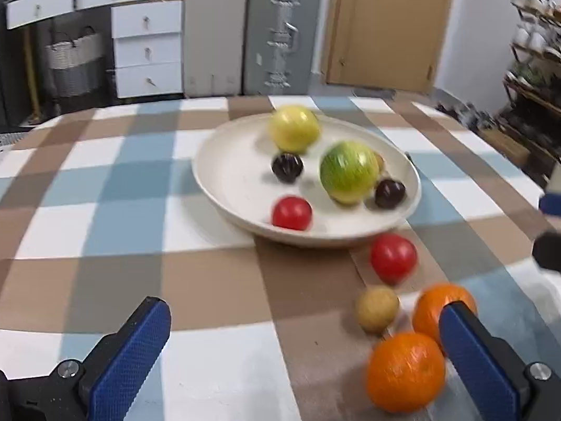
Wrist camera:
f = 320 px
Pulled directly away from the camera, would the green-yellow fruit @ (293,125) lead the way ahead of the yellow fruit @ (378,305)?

Yes.

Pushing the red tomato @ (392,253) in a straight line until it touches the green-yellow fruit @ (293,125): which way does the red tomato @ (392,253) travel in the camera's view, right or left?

Left.

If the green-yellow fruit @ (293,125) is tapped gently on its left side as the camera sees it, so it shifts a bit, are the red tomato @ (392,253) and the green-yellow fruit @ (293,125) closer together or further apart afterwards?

Closer together.

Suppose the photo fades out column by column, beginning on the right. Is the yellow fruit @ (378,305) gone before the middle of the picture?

Yes.

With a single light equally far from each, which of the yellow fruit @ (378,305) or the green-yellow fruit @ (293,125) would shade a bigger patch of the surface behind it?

The green-yellow fruit.

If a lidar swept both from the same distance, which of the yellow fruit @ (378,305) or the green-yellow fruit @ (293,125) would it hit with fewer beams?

The yellow fruit.

